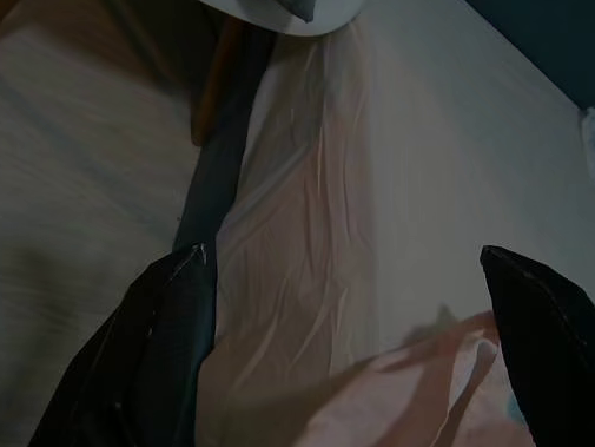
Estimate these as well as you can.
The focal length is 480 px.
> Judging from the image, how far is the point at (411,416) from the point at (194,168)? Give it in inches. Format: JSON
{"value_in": 25.5}
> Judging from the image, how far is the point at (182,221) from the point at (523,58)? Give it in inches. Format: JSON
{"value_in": 31.3}
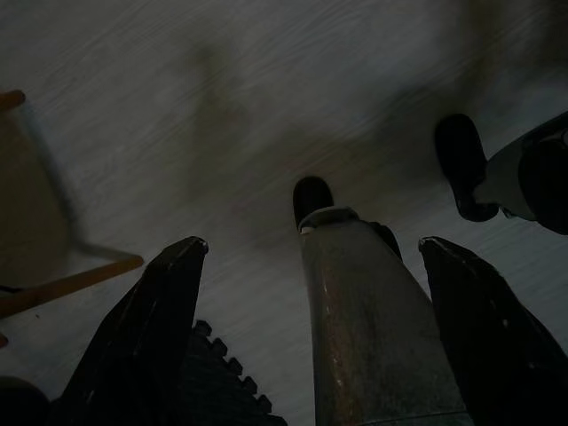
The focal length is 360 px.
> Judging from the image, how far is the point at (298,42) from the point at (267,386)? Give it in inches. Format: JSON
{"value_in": 25.1}
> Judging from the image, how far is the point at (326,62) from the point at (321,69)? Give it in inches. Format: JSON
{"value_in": 0.5}
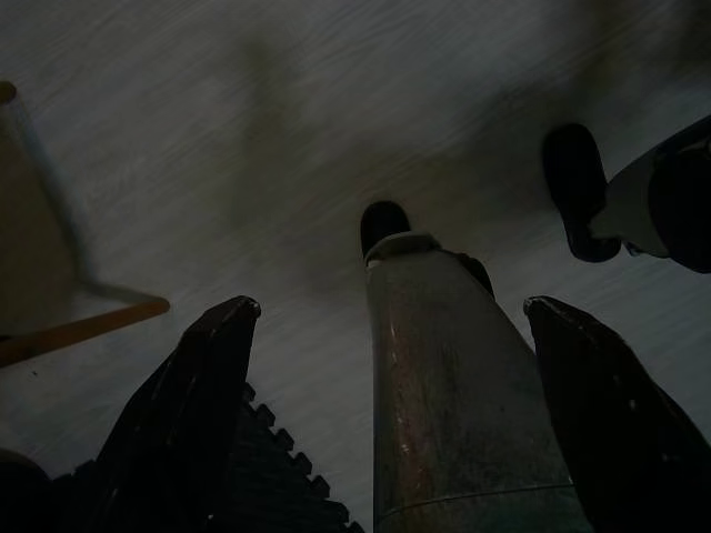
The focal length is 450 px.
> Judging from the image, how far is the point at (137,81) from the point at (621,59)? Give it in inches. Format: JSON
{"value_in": 24.9}
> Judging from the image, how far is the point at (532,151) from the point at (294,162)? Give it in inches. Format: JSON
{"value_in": 12.5}
